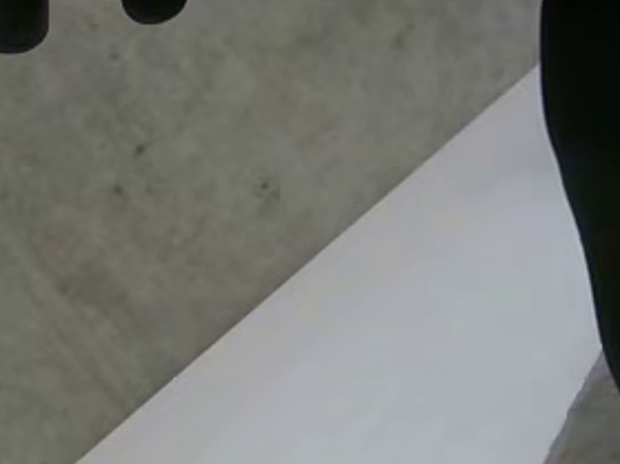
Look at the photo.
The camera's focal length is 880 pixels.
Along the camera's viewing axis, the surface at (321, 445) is 45.5 centimeters out.
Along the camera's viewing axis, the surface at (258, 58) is 79.4 centimeters out.
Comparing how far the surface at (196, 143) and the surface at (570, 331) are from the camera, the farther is the surface at (196, 143).
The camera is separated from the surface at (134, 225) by 72.2 centimeters.
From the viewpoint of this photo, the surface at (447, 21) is 90.2 centimeters away.
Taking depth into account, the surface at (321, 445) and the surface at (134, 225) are 32.9 centimeters apart.
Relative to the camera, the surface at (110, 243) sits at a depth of 70.9 centimeters.
